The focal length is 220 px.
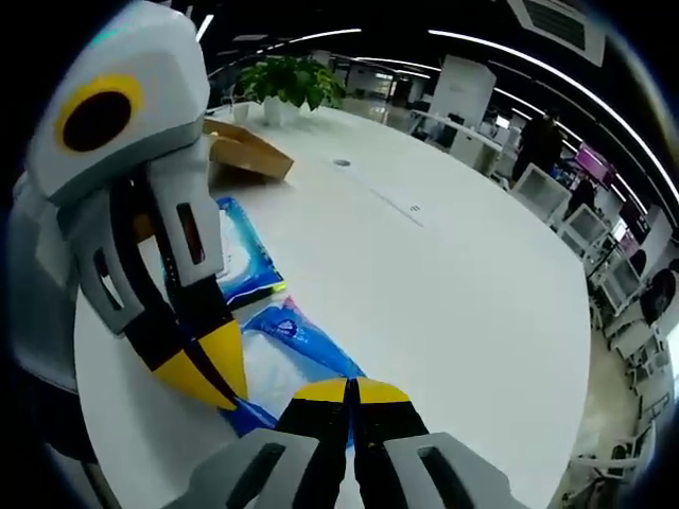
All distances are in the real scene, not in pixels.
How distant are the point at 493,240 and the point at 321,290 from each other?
1.181 feet

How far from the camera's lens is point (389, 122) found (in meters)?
4.068

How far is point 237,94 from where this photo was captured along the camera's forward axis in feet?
11.995

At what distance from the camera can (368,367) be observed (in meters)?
0.187

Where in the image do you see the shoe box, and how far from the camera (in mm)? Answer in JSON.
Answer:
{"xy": [246, 150], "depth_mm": 270}

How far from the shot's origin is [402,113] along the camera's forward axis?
4.251 meters

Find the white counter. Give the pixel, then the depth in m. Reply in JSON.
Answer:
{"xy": [446, 286], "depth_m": 0.270}

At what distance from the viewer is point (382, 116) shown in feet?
13.918

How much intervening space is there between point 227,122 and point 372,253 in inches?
38.03

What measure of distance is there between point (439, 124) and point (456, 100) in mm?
1185

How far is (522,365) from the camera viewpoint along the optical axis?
0.205 metres

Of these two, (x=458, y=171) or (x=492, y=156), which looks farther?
(x=492, y=156)

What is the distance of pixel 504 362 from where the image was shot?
207mm

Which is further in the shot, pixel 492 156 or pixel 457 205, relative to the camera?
pixel 492 156

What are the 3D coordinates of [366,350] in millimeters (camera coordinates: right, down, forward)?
(15, 72, 198)

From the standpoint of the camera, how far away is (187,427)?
11.4cm

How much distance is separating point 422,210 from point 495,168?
275.5cm

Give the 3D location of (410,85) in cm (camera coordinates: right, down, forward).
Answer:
(153.1, -479.8, 411.3)

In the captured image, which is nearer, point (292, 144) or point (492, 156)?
point (292, 144)
